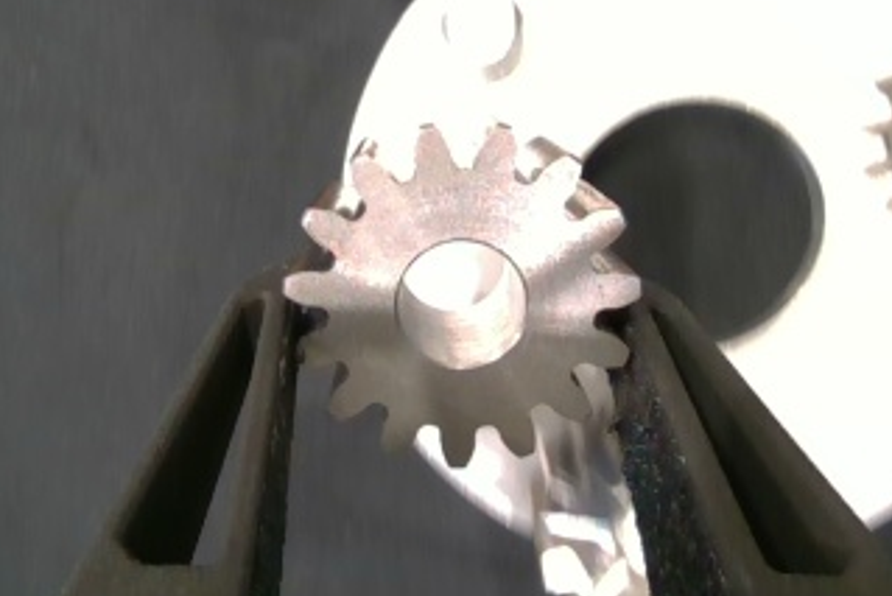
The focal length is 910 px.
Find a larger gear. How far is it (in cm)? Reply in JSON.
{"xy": [465, 292], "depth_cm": 11.5}
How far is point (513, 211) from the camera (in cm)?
10.3
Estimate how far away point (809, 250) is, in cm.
18.1
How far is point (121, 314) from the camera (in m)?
0.199
